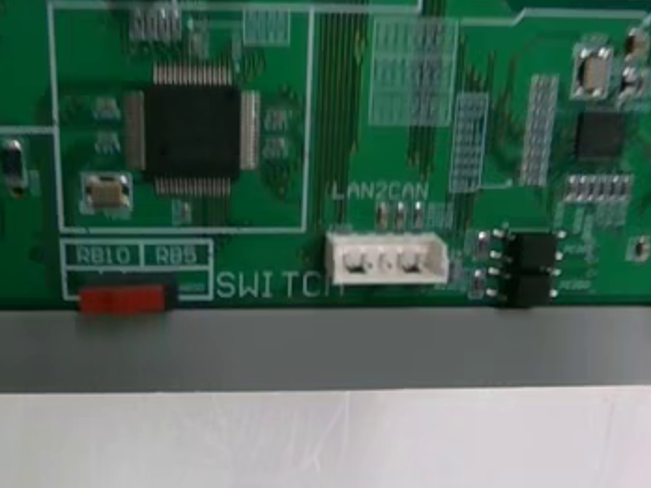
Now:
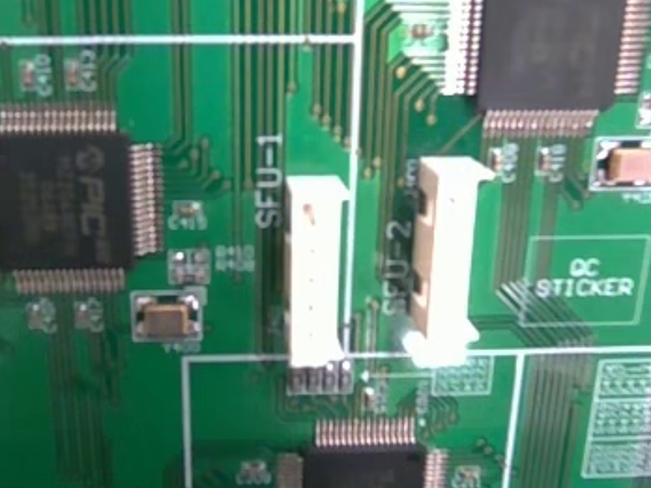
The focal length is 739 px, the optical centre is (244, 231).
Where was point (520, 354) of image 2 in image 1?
[311, 10]
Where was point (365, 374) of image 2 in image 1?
[190, 23]
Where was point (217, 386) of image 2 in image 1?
[76, 29]
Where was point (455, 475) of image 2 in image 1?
[266, 118]
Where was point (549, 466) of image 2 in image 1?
[340, 112]
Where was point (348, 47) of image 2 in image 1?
out of view
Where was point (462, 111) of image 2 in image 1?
out of view
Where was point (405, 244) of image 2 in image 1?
out of view
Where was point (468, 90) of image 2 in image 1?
out of view
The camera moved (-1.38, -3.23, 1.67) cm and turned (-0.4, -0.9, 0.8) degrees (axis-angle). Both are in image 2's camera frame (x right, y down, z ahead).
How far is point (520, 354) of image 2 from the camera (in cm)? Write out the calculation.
In image 1: (311, 10)
Lens distortion: small
Without the rotation = (311, 10) rotated by (0.4, 0.9, -0.8) degrees = (320, 3)
Shift in y = 3 − 354 = -351 px
Pixels from centre = 3 − 231 = -228 px
Depth = (focal length × move down − pixels from centre × move ahead) / shift = (739 × (-3.23) − (-228) × 1.67) / (-351) = (-2386.97 − (-380.76)) / (-351) = -2006.21 / (-351) = 5.7 cm
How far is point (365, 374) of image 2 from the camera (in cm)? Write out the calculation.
In image 1: (190, 23)
Lens distortion: small
Without the rotation = (190, 23) rotated by (0.4, 0.9, -0.8) degrees = (199, 18)
Shift in y = 18 − 374 = -356 px
Pixels from centre = 18 − 231 = -213 px
Depth = (focal length × move down − pixels from centre × move ahead) / shift = (739 × (-3.23) − (-213) × 1.67) / (-356) = (-2386.97 − (-355.71)) / (-356) = -2031.26 / (-356) = 5.7 cm
